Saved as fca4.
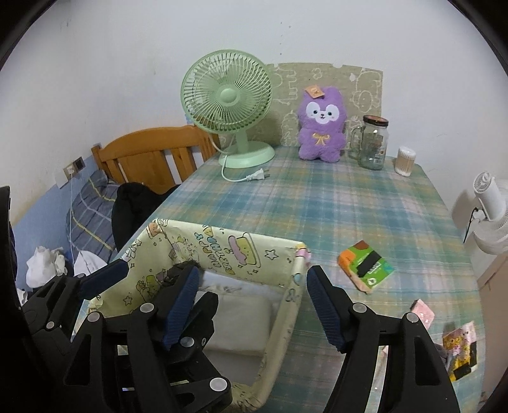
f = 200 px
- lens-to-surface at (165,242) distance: 0.249 m
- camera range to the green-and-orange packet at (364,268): 0.222 m
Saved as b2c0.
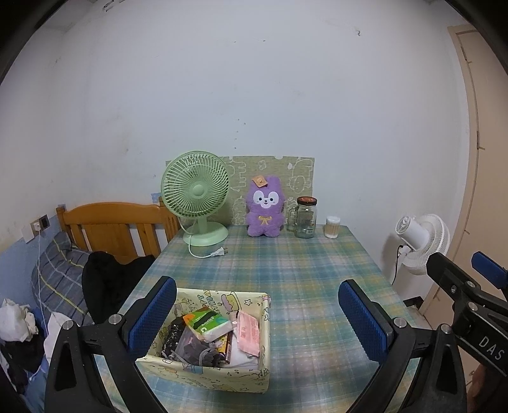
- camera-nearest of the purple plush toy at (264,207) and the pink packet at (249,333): the pink packet
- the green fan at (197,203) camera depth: 0.559 m
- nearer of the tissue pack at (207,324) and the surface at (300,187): the tissue pack at (207,324)
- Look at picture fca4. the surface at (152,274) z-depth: 0.230 m
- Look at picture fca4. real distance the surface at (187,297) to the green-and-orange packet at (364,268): 0.225 m
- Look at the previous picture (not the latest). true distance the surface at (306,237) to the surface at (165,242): 0.215 m
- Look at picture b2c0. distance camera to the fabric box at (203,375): 0.188 m
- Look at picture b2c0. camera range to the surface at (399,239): 0.826 m
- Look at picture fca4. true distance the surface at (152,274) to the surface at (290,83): 0.589 m
